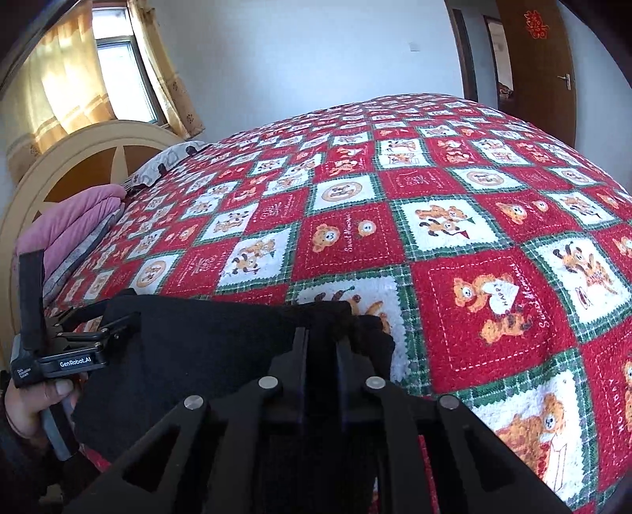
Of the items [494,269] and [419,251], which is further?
[419,251]

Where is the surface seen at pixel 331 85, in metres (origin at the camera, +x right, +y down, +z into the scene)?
(0.127, -1.619, 1.650)

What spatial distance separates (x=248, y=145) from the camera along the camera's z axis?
2.428 ft

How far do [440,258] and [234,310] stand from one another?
0.499 feet

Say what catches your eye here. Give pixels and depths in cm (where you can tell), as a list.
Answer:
- cream headboard (79, 158)
- pants (190, 348): 14.7 cm
- patterned pillow (170, 162): 98.2 cm

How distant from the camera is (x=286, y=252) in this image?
0.23m

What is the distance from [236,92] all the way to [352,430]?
8.168 feet

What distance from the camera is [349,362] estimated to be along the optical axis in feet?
0.29

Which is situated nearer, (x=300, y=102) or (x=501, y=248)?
(x=501, y=248)

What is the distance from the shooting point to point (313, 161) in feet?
1.33

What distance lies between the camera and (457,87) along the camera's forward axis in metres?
1.45

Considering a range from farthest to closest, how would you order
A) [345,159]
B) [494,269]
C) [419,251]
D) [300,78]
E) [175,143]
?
1. [300,78]
2. [175,143]
3. [345,159]
4. [419,251]
5. [494,269]

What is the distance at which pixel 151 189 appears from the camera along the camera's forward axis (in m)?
0.80

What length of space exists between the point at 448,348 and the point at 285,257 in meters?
0.16

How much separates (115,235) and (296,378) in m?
0.77

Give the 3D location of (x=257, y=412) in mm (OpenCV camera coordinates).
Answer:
(-17, 40, 60)

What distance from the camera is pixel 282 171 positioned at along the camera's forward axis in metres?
0.42

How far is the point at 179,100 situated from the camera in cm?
124.6
